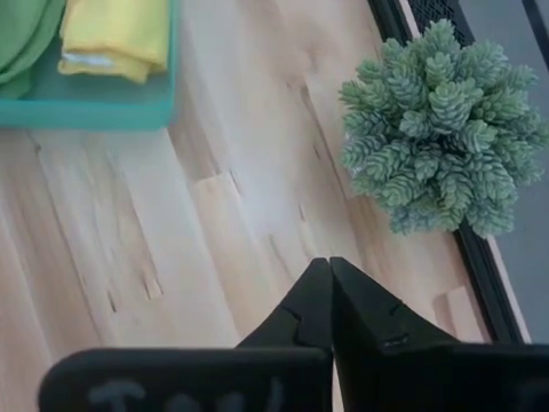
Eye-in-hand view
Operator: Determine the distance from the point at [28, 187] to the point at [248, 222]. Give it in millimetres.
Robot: 170 mm
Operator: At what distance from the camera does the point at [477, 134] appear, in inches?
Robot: 8.6 in
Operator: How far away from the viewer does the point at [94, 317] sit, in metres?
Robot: 0.283 m
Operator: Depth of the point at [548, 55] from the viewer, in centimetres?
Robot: 149.3 cm
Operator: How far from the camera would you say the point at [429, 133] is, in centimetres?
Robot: 23.9 cm
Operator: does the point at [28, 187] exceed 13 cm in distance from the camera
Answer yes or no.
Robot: yes
